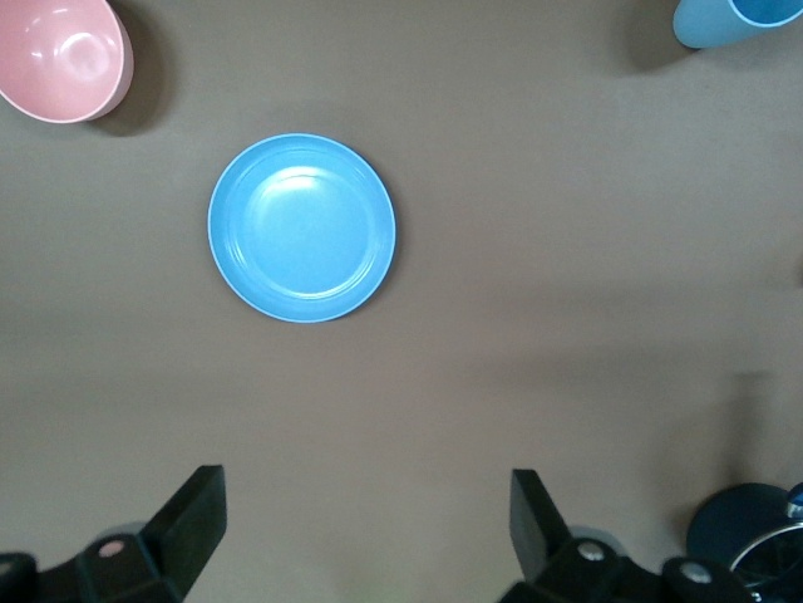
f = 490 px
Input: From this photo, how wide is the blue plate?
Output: roughly 20.0 centimeters
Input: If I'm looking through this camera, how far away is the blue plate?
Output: roughly 53.0 centimeters
